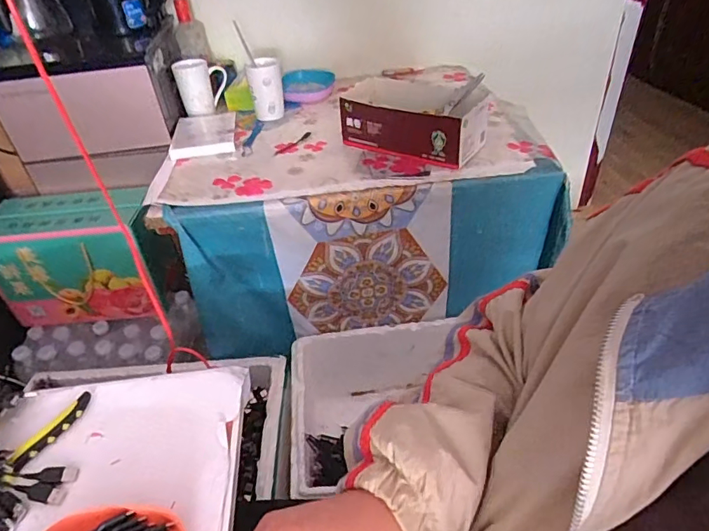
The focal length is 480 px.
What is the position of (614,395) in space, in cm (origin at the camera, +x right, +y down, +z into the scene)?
(11.4, 5.7, 21.2)

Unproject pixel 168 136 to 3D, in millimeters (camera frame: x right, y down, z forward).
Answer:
(-384, -267, 1002)

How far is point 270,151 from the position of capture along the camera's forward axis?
0.957 m

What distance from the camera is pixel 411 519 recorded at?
297 mm

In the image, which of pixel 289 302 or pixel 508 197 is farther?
pixel 289 302

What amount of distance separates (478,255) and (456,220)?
9.4cm

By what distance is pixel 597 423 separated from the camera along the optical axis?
0.212 m

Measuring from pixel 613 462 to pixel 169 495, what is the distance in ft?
1.299

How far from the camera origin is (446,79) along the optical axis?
4.018 feet

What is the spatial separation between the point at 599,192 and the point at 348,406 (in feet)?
4.220

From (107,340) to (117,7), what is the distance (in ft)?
2.222

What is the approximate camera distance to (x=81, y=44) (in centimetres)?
101.2

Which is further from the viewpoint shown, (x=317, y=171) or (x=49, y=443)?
(x=317, y=171)

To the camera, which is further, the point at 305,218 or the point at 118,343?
the point at 118,343

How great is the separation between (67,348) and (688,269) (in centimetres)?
110.8

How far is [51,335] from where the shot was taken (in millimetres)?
1054

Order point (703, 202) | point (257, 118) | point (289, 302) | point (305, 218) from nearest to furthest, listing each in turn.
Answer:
point (703, 202), point (305, 218), point (289, 302), point (257, 118)

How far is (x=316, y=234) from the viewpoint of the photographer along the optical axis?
2.768 ft

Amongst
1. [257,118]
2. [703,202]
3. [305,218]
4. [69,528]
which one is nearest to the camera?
[703,202]

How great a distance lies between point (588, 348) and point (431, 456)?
4.72 inches

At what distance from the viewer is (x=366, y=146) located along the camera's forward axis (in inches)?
36.12

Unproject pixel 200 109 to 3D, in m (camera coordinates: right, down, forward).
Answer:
(-0.347, -0.351, 1.092)

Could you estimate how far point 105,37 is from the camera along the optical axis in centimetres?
99.8
